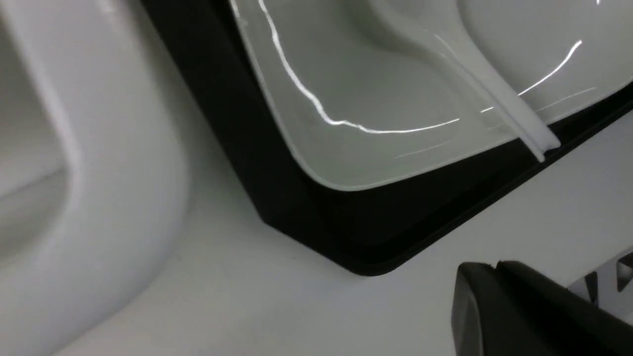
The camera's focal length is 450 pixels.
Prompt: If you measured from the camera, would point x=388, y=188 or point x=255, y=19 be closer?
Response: Point x=255, y=19.

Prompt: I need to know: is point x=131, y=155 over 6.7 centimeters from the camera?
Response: Yes.

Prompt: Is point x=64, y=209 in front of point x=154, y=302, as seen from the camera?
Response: Yes.

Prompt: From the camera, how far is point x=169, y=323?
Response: About 24.1 centimeters.

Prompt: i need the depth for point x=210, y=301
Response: About 24.5 centimeters.

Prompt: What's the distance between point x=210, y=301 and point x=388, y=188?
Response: About 12.0 centimeters.

